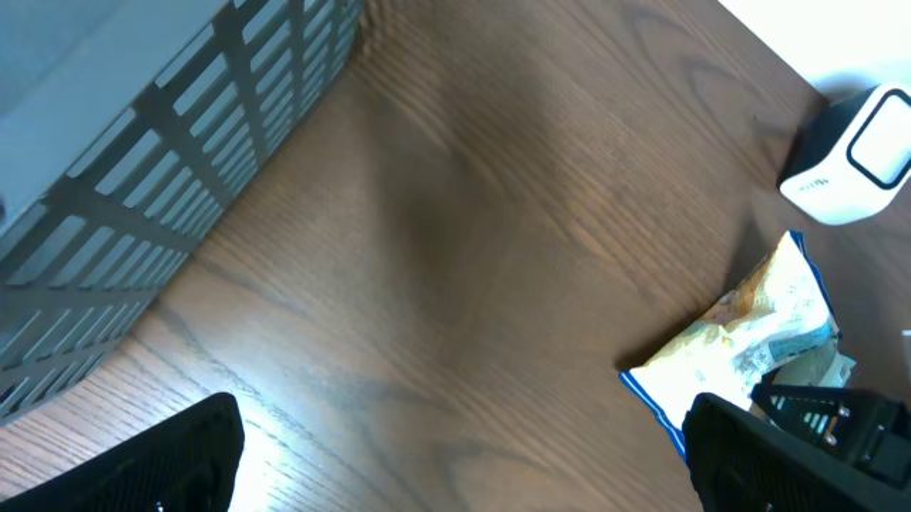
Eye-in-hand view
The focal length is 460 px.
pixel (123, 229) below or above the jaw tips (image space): above
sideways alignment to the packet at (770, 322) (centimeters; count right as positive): 26.6
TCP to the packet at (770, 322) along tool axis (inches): 10.1
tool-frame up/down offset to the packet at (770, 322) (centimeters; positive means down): 15.0
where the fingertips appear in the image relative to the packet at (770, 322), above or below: below
